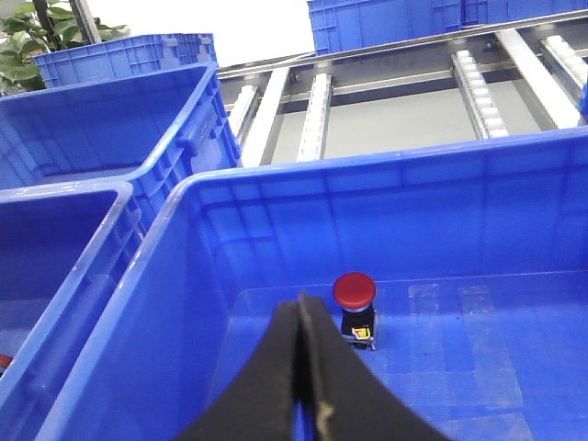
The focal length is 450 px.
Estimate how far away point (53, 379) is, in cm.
31.8
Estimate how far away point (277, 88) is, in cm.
97.5
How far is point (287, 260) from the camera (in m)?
0.49
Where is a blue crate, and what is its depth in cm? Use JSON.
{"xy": [143, 54], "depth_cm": 147.0}
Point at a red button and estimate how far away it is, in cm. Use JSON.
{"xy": [354, 288], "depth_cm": 40.2}
